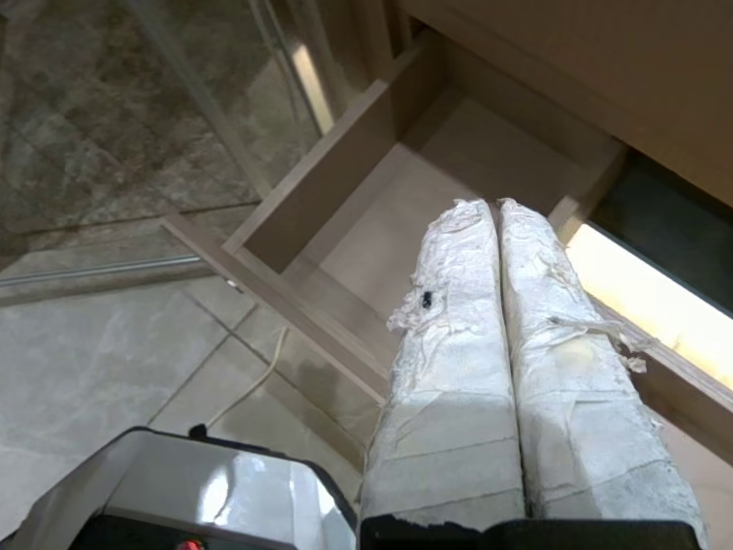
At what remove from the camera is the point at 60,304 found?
97.5 cm

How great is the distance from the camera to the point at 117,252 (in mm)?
993

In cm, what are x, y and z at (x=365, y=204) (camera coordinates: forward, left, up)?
(76.7, -0.1, 8.6)

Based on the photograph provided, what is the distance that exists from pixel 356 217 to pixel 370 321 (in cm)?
13.1

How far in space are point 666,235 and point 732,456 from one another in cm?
26.2

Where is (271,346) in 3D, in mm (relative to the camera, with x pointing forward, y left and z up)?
(936, 133, -103)

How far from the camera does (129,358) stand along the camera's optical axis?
37.25 inches

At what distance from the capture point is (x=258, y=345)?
0.938 m

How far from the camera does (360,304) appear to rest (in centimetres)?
72.8

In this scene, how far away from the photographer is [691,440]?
636 millimetres

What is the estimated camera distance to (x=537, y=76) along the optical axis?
21.89 inches

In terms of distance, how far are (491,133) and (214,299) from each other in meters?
0.475

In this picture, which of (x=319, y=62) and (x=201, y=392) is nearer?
(x=319, y=62)

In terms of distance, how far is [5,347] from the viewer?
0.962 meters

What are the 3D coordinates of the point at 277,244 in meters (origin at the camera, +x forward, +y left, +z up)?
(0.721, 0.096, 0.034)

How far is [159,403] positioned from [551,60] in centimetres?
70.2

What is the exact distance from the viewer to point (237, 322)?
95.1 cm

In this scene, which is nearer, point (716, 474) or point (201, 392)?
point (716, 474)

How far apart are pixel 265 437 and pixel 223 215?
0.346m

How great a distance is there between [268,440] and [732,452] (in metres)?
0.587
